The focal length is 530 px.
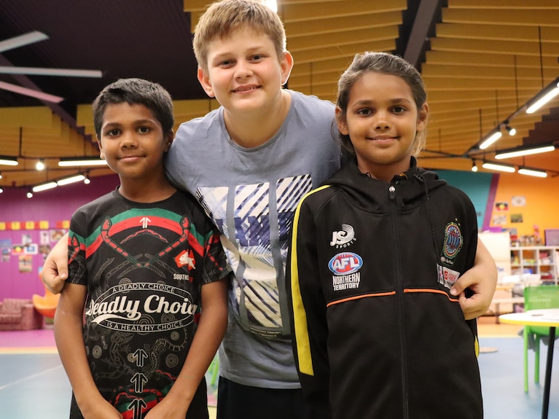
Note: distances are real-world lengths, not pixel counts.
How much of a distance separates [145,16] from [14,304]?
9.11 metres

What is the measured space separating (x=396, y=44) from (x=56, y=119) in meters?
6.28

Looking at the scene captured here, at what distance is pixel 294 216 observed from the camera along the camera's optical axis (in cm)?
128

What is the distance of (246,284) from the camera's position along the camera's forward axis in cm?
139

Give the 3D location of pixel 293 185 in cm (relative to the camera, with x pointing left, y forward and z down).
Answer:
(-4, 140, -6)

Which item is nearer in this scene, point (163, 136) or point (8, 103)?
point (163, 136)

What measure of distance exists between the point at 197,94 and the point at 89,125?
1996 mm

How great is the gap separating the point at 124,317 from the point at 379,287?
64 centimetres

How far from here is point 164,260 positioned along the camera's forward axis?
1378 millimetres

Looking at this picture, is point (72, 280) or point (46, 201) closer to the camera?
point (72, 280)

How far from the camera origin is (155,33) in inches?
288

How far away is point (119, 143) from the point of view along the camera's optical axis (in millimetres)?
1447

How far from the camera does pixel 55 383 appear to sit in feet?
19.1

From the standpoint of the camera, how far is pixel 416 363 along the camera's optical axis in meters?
1.11

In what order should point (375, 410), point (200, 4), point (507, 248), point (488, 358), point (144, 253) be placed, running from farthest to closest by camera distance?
point (507, 248)
point (488, 358)
point (200, 4)
point (144, 253)
point (375, 410)

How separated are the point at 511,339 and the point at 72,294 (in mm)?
8121

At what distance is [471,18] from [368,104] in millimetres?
5054

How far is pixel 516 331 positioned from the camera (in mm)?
9318

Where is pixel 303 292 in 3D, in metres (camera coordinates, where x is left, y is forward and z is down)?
(-0.06, 1.24, 0.19)

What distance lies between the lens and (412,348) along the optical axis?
1117 millimetres

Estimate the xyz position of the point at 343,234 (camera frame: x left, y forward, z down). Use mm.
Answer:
(-148, 1222, 57)

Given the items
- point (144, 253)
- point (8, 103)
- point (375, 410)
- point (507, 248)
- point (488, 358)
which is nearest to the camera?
point (375, 410)

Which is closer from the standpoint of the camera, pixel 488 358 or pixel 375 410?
pixel 375 410
